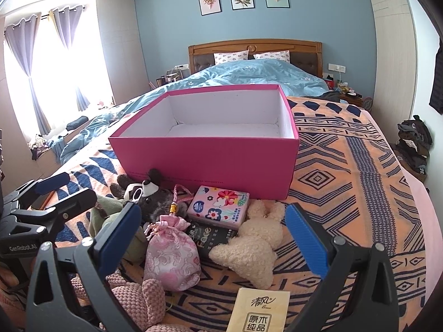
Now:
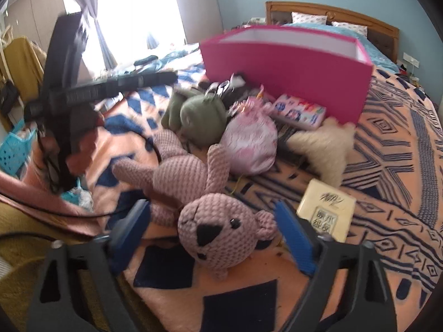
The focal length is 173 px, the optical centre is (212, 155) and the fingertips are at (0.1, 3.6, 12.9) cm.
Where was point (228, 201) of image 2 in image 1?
out of view
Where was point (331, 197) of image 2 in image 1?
[261, 300]
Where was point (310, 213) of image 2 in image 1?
[243, 320]
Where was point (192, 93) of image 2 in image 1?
[109, 206]
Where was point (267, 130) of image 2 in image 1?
[184, 252]
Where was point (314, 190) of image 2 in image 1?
[243, 299]
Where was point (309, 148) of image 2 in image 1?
[230, 265]
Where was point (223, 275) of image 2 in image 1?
out of view
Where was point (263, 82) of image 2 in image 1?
[177, 181]
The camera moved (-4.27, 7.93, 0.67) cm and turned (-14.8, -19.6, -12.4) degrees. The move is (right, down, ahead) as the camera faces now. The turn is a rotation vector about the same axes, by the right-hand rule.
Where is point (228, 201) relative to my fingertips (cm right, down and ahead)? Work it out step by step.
In image 1: out of view, so can't triangulate
Estimated depth ≈ 11.2 cm
Right of the camera = (x − centre x) × depth ÷ focal length = (228 − 212) × 11.2 ÷ 173 = 1.0 cm
Down from the camera = (y − centre y) × depth ÷ focal length = (201 − 155) × 11.2 ÷ 173 = 3.0 cm
From the fingertips = (right, down, depth) − fingertips = (1.0, 3.0, 11.2) − (0.1, 3.6, 12.9) = (0.9, -0.6, -1.7) cm
Would closing now pinch that exact spot? maybe
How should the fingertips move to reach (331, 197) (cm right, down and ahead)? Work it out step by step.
In image 1: (261, 300)
Lens distortion: too large to triangulate
Estimated depth ≈ 12.1 cm
Right of the camera ≈ 10.4 cm
Down from the camera ≈ 3.7 cm
From the fingertips = (right, down, depth) − fingertips = (10.4, 3.7, 12.1) − (0.1, 3.6, 12.9) = (10.3, 0.1, -0.8) cm
Would closing now pinch that exact spot? no
